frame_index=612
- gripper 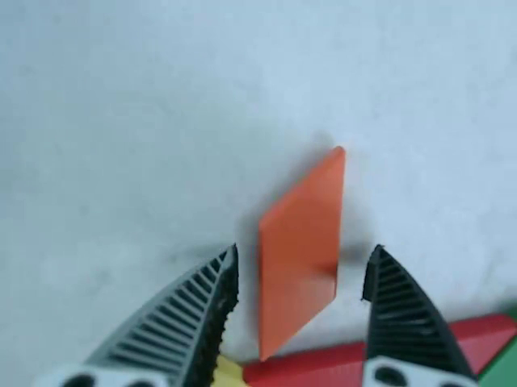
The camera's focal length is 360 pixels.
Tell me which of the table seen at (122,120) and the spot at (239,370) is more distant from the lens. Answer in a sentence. The spot at (239,370) is the farther one.
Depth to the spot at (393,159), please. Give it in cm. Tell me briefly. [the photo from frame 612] About 11.4 cm.
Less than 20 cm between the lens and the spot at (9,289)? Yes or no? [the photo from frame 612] yes
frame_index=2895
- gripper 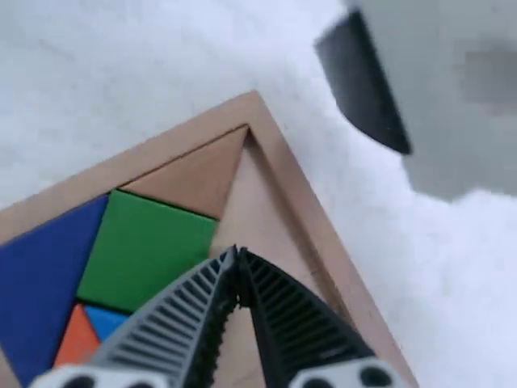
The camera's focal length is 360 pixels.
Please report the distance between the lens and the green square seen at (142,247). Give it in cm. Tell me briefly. Looks like 12.2 cm.
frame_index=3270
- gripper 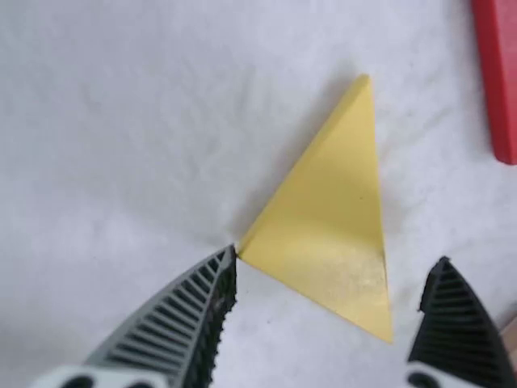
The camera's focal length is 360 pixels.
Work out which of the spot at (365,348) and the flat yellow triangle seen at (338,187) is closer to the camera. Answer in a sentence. The flat yellow triangle seen at (338,187) is nearer.
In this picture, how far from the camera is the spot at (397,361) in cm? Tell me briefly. Approximately 14.8 cm.
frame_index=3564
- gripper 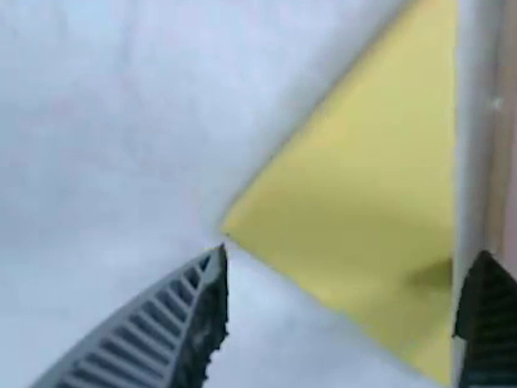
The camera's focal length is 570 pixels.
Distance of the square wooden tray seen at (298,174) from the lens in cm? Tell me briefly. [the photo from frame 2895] Around 13.5 cm.
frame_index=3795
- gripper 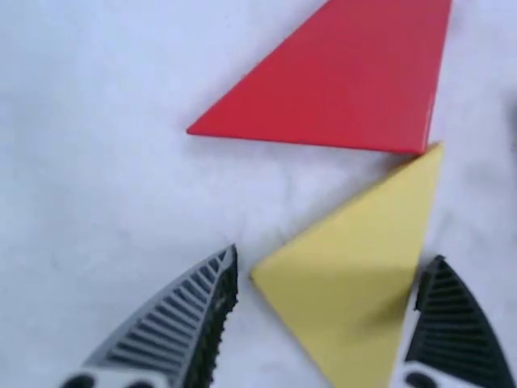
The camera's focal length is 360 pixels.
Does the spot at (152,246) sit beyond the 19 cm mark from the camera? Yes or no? no
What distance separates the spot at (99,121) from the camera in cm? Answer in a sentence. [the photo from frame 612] It's about 11.0 cm away.
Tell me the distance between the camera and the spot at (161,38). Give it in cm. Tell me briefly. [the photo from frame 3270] Roughly 10.8 cm from the viewpoint.
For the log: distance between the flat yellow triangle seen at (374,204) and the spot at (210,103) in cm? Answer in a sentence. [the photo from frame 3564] That's roughly 4.3 cm.
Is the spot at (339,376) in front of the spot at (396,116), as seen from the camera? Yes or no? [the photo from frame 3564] no
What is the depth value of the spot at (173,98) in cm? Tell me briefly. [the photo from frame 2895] Maybe 14.2 cm.
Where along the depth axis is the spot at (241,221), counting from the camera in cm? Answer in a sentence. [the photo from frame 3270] It's about 12.7 cm away.
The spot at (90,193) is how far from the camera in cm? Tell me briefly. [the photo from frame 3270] 12.2 cm, roughly.
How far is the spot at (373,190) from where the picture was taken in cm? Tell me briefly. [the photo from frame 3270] 11.8 cm.
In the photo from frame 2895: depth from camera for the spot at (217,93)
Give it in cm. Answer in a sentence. It's 14.4 cm away.
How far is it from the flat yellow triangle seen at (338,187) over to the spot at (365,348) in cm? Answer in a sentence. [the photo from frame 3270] I get 7.2 cm.
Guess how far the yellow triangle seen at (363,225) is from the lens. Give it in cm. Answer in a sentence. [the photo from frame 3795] It's 11.5 cm away.
